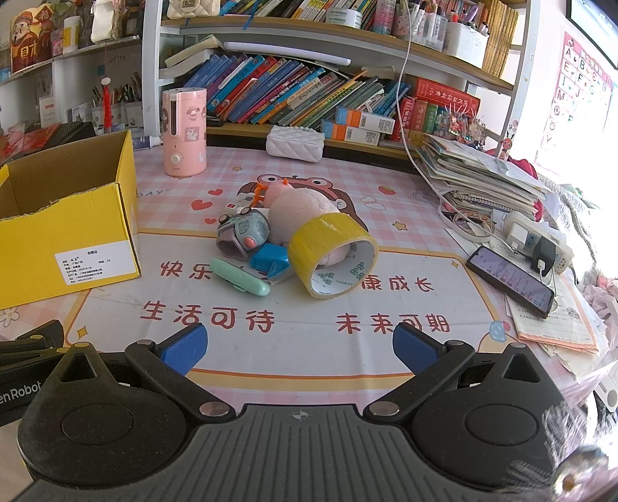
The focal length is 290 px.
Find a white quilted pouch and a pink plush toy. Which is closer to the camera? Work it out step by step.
White quilted pouch: at (296, 143), depth ≈ 57.7 cm
Pink plush toy: at (305, 211), depth ≈ 31.5 cm
Comparison: 31.5 < 57.7
Answer: pink plush toy
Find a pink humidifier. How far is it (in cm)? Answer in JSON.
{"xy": [184, 131], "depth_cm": 44.1}
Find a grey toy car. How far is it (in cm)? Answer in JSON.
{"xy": [241, 232], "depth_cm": 31.3}
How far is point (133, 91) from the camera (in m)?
0.694
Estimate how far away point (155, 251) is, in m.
0.327
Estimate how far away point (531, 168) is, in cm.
62.4
